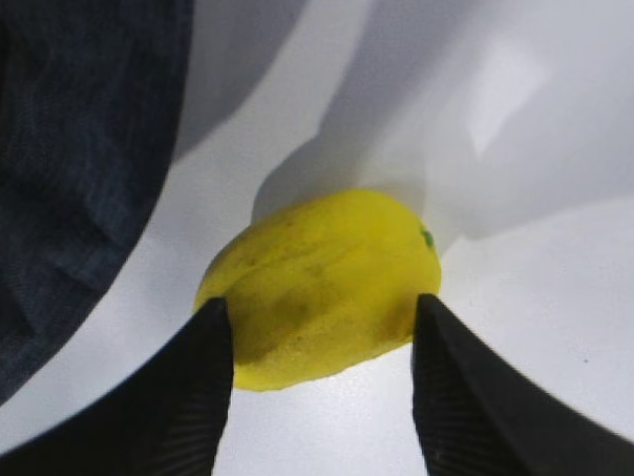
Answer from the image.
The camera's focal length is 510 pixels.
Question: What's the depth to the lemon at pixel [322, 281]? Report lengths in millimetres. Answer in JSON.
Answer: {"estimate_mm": 123}

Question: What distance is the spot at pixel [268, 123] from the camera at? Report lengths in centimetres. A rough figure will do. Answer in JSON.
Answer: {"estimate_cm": 16}

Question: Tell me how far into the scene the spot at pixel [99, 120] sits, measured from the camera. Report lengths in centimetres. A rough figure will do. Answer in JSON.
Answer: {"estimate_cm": 10}

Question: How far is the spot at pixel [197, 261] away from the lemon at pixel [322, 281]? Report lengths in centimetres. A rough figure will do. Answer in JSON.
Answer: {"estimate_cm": 8}

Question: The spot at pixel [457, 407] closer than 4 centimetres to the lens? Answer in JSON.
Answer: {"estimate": false}

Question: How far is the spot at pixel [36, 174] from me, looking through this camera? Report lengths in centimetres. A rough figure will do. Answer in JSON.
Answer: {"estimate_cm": 11}

